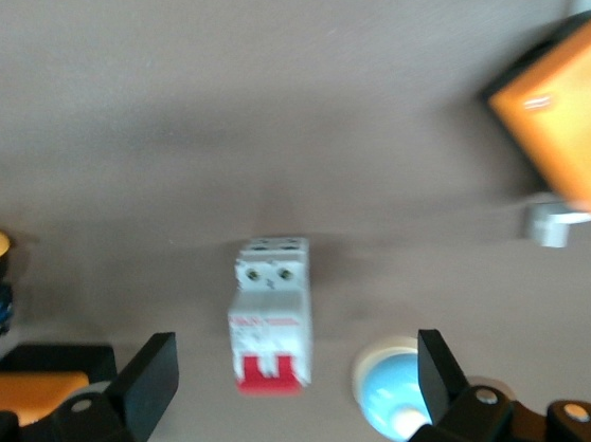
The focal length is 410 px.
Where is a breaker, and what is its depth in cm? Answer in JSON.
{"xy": [270, 313], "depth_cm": 21.5}
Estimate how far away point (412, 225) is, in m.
0.267
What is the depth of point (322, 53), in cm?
24.0
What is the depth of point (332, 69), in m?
0.242
